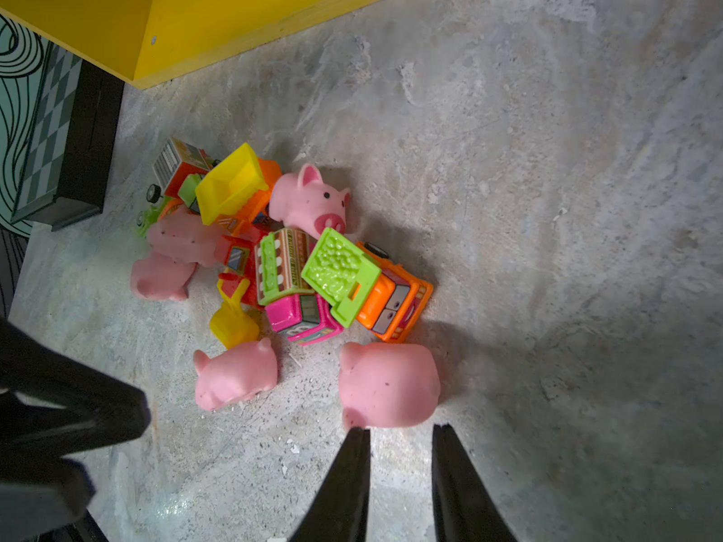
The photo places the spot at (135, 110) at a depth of 35.3 centimeters.
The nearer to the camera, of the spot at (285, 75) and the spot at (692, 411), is the spot at (692, 411).
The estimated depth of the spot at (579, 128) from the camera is 10.4 centimeters.
